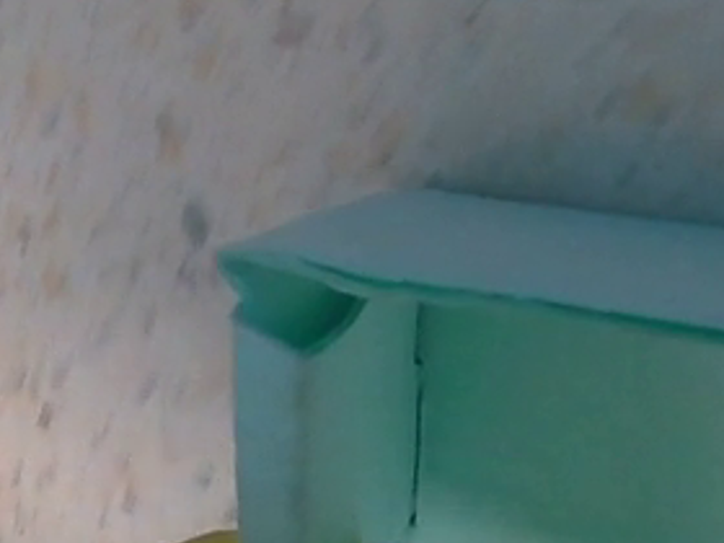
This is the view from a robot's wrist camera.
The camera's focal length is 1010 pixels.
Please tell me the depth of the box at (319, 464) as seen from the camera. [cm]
Its depth is about 8.1 centimetres.
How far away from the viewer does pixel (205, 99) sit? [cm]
Looks like 11.7 centimetres.
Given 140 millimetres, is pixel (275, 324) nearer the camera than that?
Yes
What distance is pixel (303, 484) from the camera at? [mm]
It's about 79 millimetres away.
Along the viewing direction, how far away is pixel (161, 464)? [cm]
Roughly 13.3 centimetres from the viewpoint.
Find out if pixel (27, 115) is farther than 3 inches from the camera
Yes
